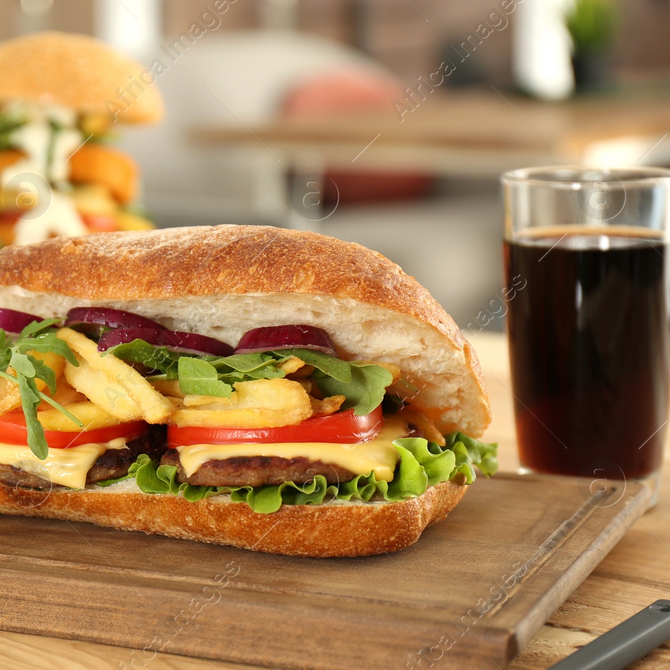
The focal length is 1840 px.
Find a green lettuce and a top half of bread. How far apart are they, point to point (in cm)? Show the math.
Green lettuce: pixel (318, 491), depth: about 60.6 cm
Top half of bread: pixel (245, 295), depth: about 61.5 cm
Difference in the image plane: about 6.8 cm
Depth difference = 61.5 - 60.6 = 0.9 cm
Distance = sqrt(difference in the image plane^2 + depth difference^2) = sqrt(6.8^2 + 0.9^2) = 6.9 cm
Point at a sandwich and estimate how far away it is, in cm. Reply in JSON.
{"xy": [194, 390], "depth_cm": 61.9}
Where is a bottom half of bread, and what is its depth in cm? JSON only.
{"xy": [189, 516], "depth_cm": 62.2}
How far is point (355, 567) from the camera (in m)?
0.599
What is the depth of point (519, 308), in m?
0.693
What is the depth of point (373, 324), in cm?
61.5
